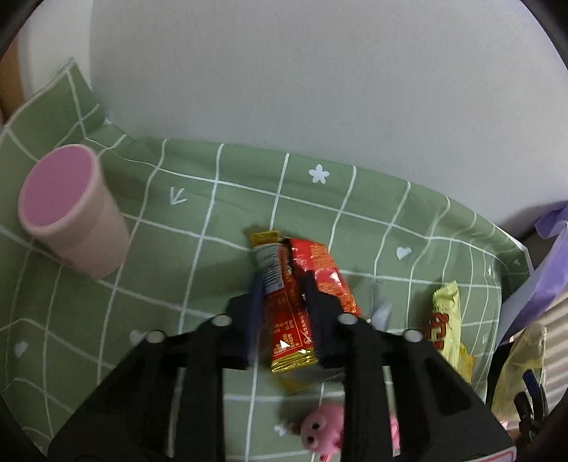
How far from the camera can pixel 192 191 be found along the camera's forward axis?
156 mm

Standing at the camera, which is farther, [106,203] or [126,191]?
[126,191]

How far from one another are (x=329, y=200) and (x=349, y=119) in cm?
6.5

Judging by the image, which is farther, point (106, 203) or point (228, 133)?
point (228, 133)

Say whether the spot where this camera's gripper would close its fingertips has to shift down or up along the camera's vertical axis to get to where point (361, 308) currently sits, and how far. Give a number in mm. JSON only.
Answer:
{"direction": "down", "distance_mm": 35}

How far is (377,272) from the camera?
187mm

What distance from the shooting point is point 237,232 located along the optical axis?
159 mm

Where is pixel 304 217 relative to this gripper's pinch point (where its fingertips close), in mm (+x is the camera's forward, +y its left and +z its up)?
(43, -18, 44)

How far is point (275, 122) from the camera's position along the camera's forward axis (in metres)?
0.132

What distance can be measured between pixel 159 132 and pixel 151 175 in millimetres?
34

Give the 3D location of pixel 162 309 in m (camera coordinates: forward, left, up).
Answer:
(0.113, 0.074, -0.050)

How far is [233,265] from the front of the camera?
147 millimetres

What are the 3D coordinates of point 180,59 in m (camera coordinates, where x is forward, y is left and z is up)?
(0.091, 0.061, 0.102)

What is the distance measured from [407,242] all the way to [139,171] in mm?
240

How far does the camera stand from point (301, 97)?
0.379 feet

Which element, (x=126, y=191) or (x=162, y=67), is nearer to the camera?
(x=162, y=67)

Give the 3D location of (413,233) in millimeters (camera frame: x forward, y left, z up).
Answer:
(177, -122, -5)

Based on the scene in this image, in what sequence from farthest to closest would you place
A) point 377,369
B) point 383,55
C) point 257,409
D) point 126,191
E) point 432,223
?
1. point 432,223
2. point 126,191
3. point 257,409
4. point 383,55
5. point 377,369

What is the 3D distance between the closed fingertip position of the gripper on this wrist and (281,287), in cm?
0.8

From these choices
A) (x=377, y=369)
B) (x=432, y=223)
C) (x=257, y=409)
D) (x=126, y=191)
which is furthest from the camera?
(x=432, y=223)

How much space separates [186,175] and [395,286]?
0.214 m

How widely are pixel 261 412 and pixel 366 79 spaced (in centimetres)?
21.7

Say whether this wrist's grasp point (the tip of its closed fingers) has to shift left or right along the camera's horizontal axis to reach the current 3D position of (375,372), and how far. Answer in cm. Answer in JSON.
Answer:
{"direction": "right", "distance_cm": 2.7}

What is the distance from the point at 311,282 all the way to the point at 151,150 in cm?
15.3

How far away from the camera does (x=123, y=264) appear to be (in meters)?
0.113

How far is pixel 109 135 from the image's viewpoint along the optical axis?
0.127 meters

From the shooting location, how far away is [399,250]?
0.604ft
